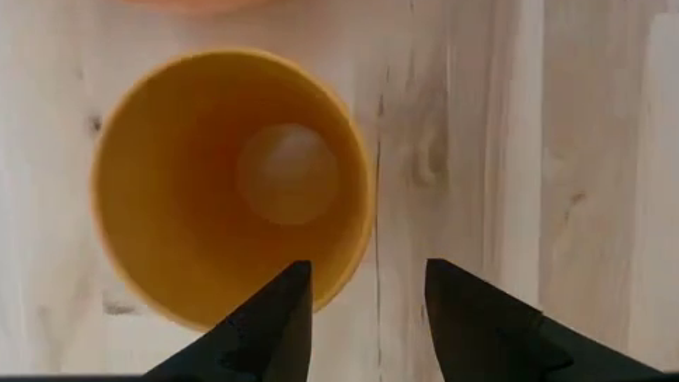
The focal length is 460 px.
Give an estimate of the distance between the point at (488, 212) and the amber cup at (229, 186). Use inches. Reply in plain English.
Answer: distance from the point at (488, 212) to the amber cup at (229, 186) is roughly 4.9 inches
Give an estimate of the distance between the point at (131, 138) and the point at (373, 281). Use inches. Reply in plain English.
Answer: distance from the point at (131, 138) to the point at (373, 281) is roughly 5.4 inches
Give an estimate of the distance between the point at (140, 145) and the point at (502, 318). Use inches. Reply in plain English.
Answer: distance from the point at (140, 145) to the point at (502, 318) is roughly 4.4 inches
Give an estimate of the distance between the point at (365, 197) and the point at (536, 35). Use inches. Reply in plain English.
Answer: distance from the point at (365, 197) to the point at (536, 35) is roughly 5.6 inches
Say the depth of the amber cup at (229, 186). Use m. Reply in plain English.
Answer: The camera is separated from the amber cup at (229, 186) by 0.212 metres.
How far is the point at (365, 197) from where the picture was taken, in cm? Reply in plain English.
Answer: Seen from the camera, the point at (365, 197) lies at a depth of 12.2 centimetres.
